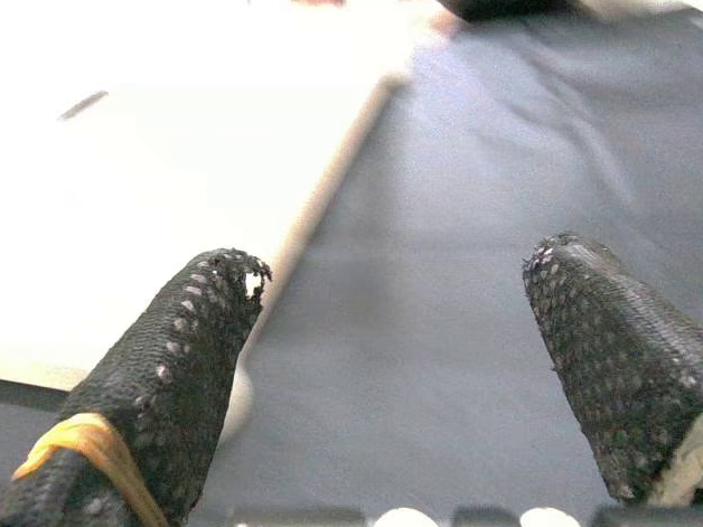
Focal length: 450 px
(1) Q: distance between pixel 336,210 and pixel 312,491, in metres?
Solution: Estimated: 0.217 metres.
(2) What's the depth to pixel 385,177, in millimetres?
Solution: 387 millimetres, roughly.
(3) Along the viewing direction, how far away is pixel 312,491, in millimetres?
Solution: 191 millimetres.
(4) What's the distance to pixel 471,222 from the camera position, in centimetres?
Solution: Roughly 31.7 centimetres from the viewpoint.
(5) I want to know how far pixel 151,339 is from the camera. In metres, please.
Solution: 0.065 metres, roughly.
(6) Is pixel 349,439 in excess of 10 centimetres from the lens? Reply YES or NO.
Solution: YES.
